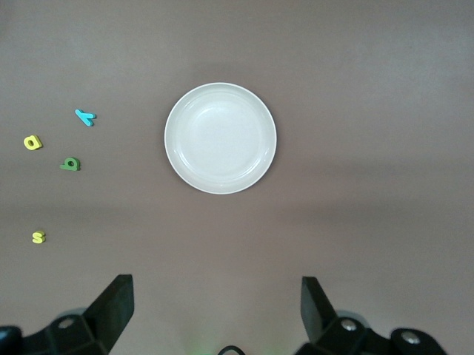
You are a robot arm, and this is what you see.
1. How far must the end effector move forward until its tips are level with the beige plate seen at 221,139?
Ignoring sideways offset, the beige plate seen at 221,139 is ahead of the fingertips along the approach axis by 37.4 cm.
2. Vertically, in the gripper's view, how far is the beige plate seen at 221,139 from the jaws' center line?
In the tool frame, the up-or-down offset from the tool line to the beige plate seen at 221,139 is 8.9 cm up.
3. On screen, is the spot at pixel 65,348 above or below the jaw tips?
The spot at pixel 65,348 appears below the jaw tips in the photo.
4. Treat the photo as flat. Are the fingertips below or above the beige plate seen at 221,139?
The fingertips appear below the beige plate seen at 221,139 in the photo.
